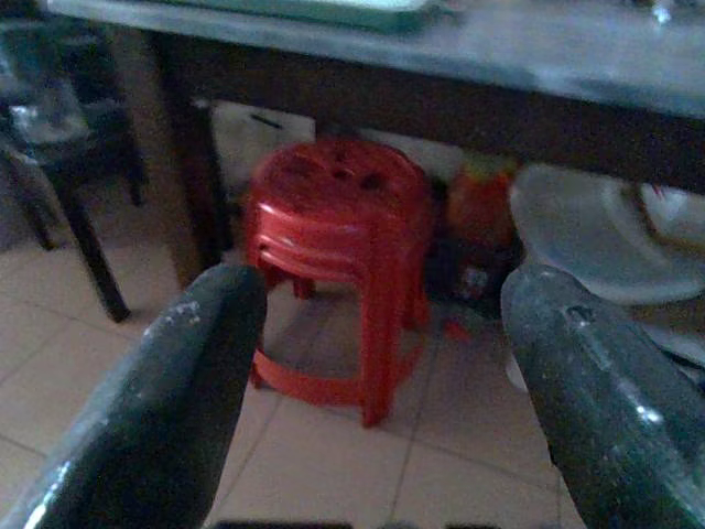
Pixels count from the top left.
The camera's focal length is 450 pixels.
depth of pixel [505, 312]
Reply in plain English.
From the lens, pixel [505, 312] is about 0.104 metres away.
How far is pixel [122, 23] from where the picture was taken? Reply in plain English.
The camera sees pixel [122, 23] at a depth of 0.494 metres.
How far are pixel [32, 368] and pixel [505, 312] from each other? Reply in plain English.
Measured point to point, pixel [32, 368] and pixel [505, 312] are 1.085 metres apart.
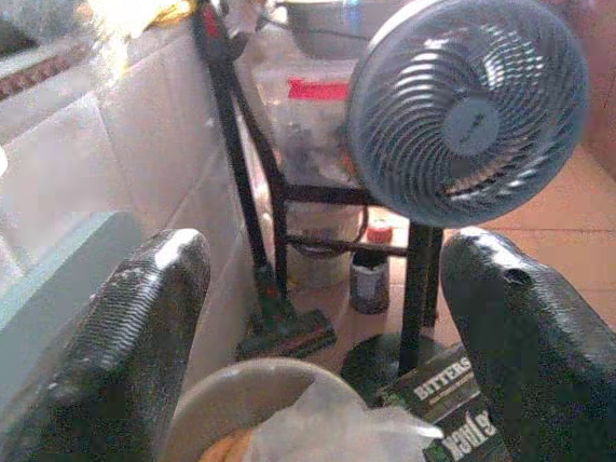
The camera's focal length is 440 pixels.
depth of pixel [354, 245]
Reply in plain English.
From the lens, pixel [354, 245] is about 1.027 metres away.
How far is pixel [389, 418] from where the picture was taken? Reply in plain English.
The camera sees pixel [389, 418] at a depth of 0.455 metres.
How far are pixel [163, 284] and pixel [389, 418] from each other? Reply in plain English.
Measured point to point, pixel [163, 284] and pixel [389, 418] are 0.438 metres apart.
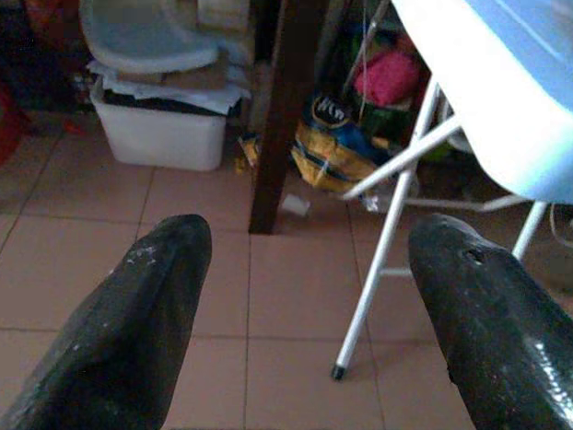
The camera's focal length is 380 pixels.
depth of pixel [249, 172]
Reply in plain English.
From the lens, pixel [249, 172] is about 1.064 metres away.
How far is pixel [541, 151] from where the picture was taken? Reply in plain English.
The camera sees pixel [541, 151] at a depth of 0.167 metres.
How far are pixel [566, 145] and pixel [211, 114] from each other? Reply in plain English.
Measured point to point, pixel [566, 145] and pixel [211, 114] are 0.810 metres apart.
